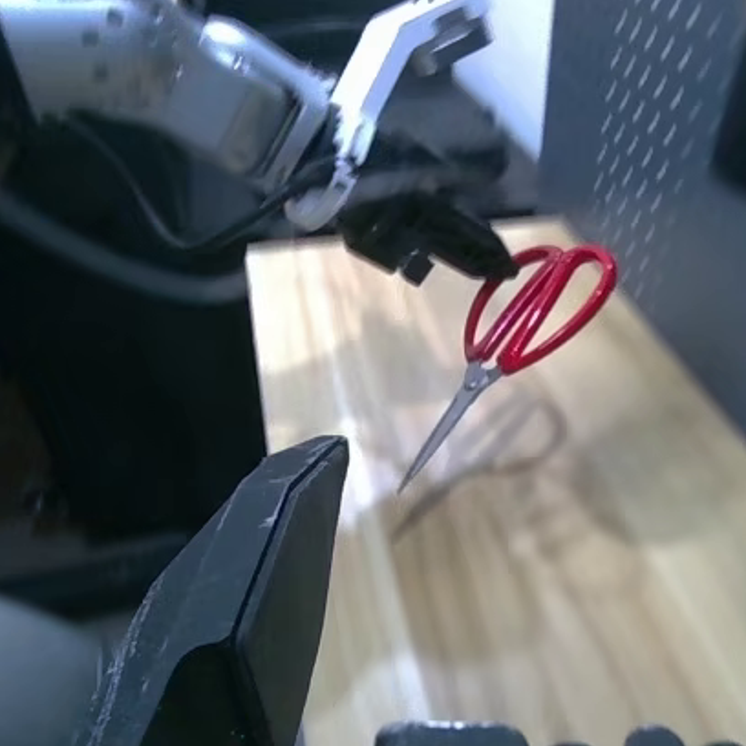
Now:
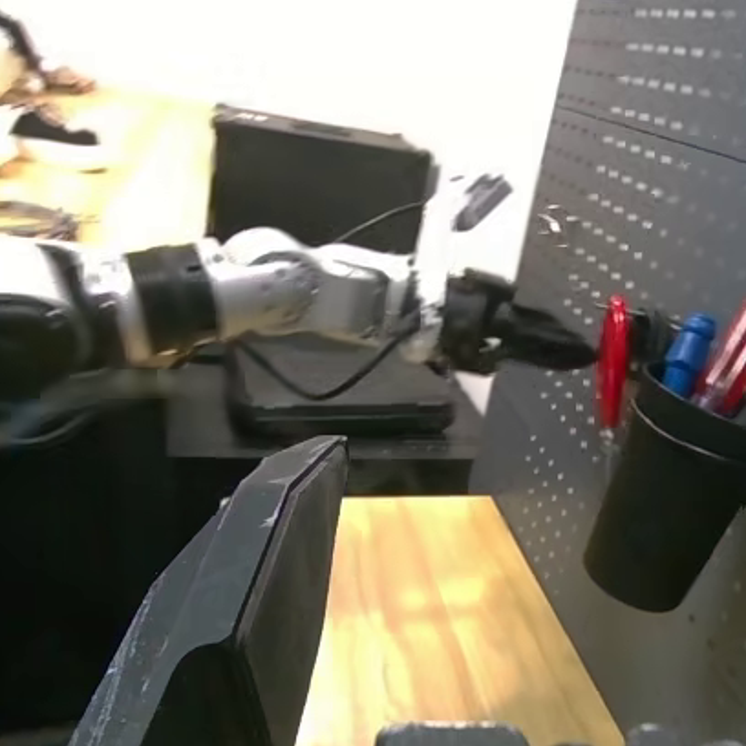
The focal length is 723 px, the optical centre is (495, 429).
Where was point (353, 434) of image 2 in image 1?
hidden
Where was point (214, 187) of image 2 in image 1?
out of view
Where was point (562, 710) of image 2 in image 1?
[676, 431]
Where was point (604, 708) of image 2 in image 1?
[727, 425]
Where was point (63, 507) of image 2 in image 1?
[93, 302]
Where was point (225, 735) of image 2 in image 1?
on the gripper
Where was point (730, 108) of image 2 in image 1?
out of view
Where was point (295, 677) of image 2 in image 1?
on the gripper
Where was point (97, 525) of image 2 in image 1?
[135, 319]
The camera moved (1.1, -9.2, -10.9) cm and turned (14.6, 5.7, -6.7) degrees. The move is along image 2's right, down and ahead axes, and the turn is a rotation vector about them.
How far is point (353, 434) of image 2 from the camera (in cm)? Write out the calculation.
Same point in image 1: hidden, so can't triangulate
Depth ≈ 108.9 cm
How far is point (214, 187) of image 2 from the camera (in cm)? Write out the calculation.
Same point in image 1: out of view, so can't triangulate
Depth ≈ 141.0 cm
